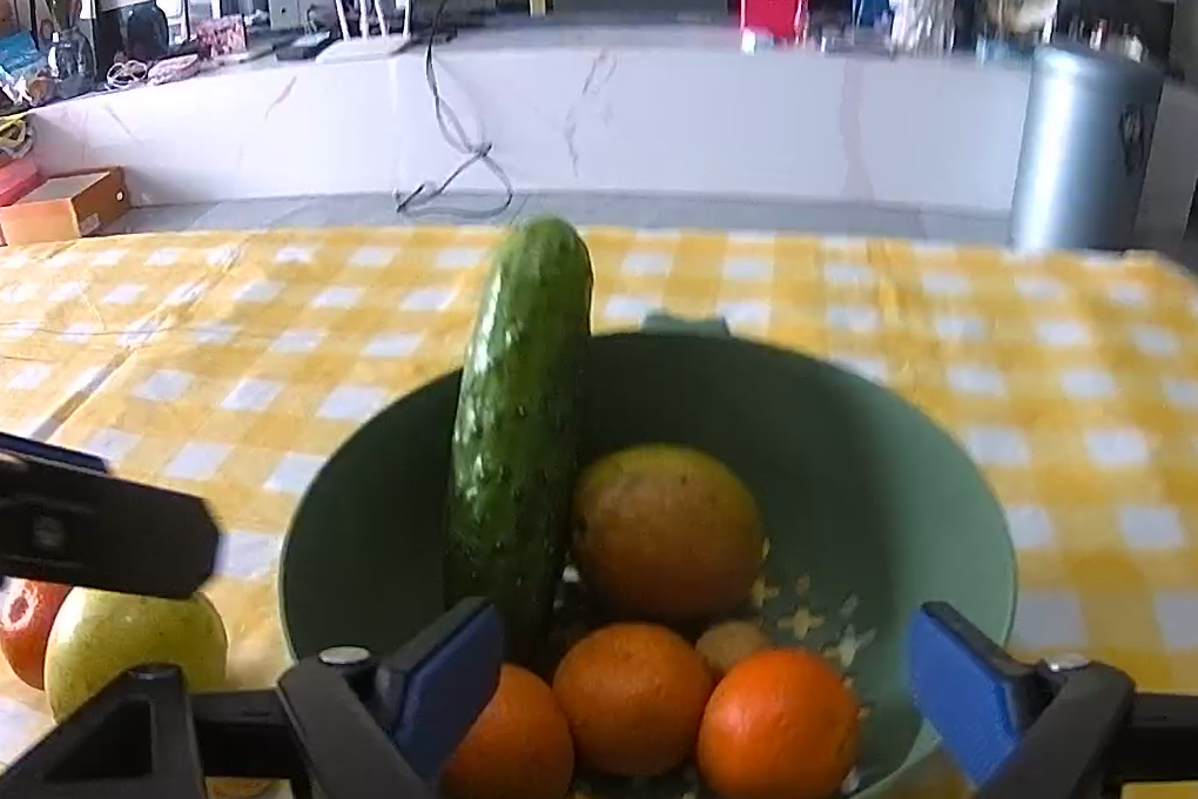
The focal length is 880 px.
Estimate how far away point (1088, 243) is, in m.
1.48
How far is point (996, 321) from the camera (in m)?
0.49
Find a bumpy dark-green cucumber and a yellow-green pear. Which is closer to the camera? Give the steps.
Bumpy dark-green cucumber: at (523, 427), depth: about 25.7 cm
Yellow-green pear: at (132, 643), depth: about 21.1 cm
Compare the depths: 21.1 < 25.7
Answer: yellow-green pear
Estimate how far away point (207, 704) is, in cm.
8.4
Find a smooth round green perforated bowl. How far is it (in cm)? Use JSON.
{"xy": [956, 505], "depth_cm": 24.8}
